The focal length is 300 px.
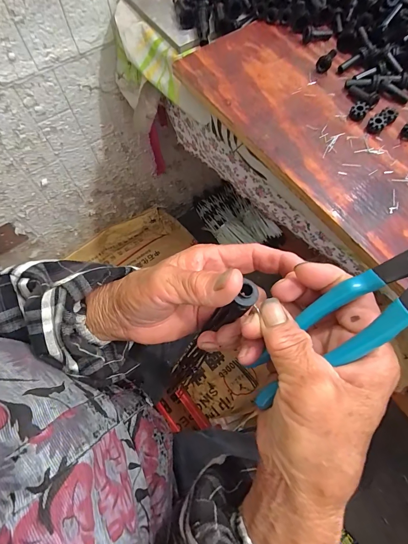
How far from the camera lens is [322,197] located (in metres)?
0.326

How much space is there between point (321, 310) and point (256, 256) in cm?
6.3

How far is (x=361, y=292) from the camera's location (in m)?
0.175

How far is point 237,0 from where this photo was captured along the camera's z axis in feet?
1.449

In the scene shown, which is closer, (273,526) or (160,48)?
(273,526)

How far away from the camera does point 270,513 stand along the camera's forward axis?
170mm

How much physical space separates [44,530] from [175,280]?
0.471 ft

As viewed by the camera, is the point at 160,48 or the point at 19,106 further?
the point at 19,106

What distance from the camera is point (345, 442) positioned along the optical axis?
14.7 centimetres

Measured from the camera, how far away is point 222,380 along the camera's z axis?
2.970 feet

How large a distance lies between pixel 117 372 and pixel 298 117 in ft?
1.182

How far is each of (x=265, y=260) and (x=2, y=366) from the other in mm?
192

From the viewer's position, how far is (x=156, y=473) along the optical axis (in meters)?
0.281

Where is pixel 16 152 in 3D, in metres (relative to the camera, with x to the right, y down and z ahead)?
(-0.379, -0.242, 0.605)

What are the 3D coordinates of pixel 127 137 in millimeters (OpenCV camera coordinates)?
(-189, -334, 744)

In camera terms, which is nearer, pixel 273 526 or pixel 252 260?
pixel 273 526

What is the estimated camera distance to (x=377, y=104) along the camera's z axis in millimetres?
363

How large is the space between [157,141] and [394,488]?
1.134m

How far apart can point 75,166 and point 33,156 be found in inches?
3.82

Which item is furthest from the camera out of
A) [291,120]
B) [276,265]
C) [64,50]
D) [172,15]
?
[64,50]

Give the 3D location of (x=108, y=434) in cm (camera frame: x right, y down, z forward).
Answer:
(-7.1, 12.0, 22.1)

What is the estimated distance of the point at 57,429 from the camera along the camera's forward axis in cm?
18.3

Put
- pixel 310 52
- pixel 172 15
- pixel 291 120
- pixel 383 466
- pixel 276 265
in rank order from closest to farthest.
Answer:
1. pixel 276 265
2. pixel 291 120
3. pixel 310 52
4. pixel 172 15
5. pixel 383 466
